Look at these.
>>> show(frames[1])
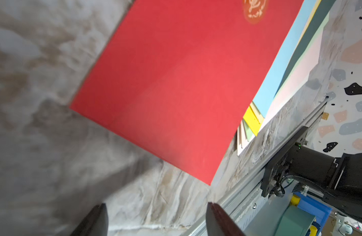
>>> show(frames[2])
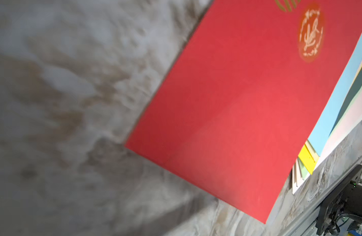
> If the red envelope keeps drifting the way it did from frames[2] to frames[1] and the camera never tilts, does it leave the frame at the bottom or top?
top
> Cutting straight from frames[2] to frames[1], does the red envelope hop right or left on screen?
left
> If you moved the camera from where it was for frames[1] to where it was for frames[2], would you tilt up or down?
up
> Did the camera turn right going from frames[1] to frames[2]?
no
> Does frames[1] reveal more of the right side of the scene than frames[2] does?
yes
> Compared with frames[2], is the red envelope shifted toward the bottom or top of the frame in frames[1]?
top
